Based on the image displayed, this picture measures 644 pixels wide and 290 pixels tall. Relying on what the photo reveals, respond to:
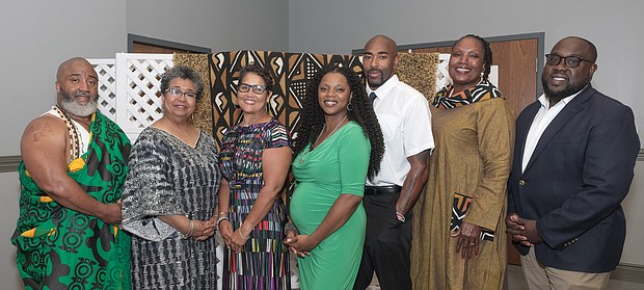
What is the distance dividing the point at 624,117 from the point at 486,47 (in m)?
0.66

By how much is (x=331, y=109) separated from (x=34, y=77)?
7.67 ft

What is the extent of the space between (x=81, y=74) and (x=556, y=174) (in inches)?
84.4

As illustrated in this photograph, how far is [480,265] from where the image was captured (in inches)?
87.4

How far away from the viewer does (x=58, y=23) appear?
3424 mm

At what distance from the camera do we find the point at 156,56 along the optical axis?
3.26 m

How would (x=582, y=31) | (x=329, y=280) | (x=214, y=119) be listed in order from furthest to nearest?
1. (x=582, y=31)
2. (x=214, y=119)
3. (x=329, y=280)

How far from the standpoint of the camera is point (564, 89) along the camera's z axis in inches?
84.9

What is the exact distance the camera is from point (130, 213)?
206 centimetres

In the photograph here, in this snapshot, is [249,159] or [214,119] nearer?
[249,159]

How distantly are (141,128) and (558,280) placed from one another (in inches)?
102

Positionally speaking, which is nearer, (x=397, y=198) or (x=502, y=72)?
(x=397, y=198)

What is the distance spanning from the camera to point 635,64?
406 centimetres

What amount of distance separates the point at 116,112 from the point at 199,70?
0.63 meters

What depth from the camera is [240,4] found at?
17.9 feet

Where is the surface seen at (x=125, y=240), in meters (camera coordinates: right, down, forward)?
(-0.94, 0.46, 2.38)

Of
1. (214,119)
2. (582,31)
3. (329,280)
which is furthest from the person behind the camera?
(582,31)

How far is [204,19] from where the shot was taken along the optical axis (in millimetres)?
5008

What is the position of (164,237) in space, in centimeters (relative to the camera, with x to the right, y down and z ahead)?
(-67, 39, 212)

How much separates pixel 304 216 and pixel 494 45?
3.34m

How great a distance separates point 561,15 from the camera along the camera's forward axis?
14.2 feet

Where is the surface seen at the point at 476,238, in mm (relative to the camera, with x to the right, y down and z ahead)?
(682, 413, 2195)

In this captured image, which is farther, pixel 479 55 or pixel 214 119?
pixel 214 119
